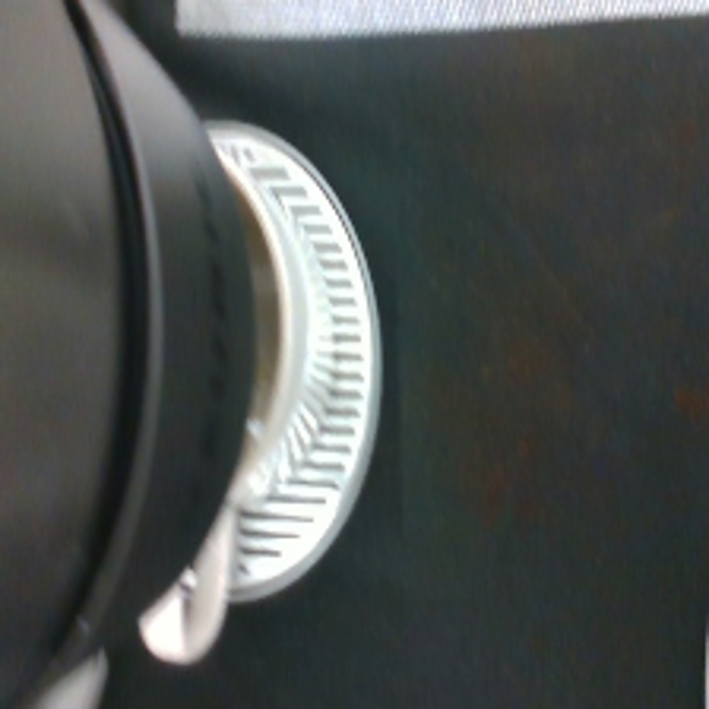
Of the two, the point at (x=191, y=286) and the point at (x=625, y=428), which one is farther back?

point at (x=625, y=428)

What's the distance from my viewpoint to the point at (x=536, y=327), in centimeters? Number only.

38.2

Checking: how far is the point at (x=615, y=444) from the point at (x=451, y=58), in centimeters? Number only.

15.0

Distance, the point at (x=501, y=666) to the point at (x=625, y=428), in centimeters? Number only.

9.7

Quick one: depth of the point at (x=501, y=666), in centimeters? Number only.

37.9

